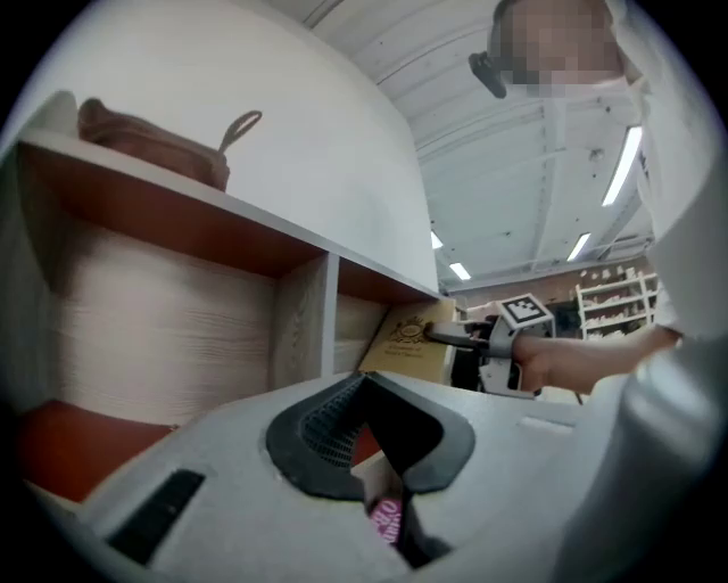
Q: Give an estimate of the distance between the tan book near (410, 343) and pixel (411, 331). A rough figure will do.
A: Around 3 cm.
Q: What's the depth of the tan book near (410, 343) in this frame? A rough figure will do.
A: Maybe 29 cm.
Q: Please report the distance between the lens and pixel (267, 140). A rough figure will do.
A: Roughly 24 cm.
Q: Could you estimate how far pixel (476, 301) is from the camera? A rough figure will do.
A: Maybe 457 cm.
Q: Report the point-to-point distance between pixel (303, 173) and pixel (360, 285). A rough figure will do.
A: The distance is about 25 cm.
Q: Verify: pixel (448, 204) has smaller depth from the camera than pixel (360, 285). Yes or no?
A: no
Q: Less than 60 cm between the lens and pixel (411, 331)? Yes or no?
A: yes
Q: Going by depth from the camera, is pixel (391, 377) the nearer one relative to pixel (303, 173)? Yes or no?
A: yes
